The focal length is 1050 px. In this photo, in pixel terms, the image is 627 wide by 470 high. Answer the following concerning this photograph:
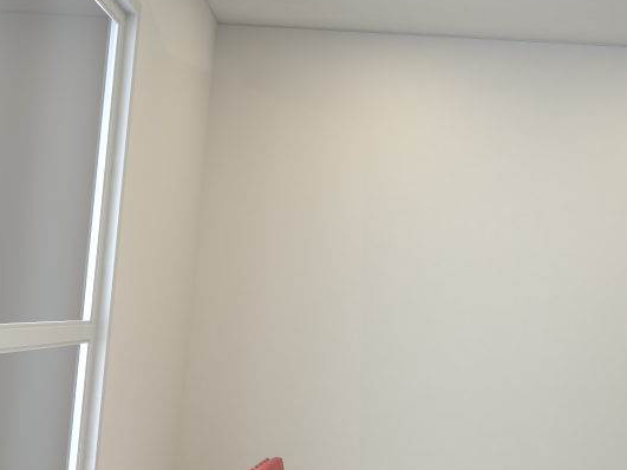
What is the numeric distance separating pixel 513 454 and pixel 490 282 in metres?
1.05

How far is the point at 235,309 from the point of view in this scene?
6.63m

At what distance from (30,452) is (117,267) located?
1073 millimetres

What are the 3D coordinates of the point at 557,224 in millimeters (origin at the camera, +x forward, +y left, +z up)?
(6560, -1503, 61)

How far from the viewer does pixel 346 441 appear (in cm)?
654

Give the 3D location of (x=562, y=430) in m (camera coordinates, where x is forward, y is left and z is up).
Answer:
(6.47, -1.51, -1.19)

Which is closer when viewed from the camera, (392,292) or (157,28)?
(157,28)

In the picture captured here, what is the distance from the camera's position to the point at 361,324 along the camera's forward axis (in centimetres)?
658

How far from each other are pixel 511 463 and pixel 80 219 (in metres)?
3.45

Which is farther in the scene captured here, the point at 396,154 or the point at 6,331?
the point at 396,154

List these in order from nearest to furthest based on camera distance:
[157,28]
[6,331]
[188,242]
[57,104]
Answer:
[6,331], [57,104], [157,28], [188,242]

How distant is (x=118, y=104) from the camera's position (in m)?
4.61

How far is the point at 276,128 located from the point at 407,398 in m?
1.89

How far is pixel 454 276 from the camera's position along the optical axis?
21.6 feet

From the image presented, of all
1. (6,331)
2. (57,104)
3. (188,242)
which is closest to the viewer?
(6,331)

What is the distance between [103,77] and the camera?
4.38 m

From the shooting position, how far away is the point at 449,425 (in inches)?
256

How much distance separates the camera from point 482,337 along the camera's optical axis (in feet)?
21.4

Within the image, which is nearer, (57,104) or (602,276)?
(57,104)

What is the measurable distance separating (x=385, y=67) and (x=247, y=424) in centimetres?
242

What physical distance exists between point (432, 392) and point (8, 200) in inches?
148

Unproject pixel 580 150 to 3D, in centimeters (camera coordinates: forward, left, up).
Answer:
(659, -164, 52)

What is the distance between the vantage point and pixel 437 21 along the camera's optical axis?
21.0 ft
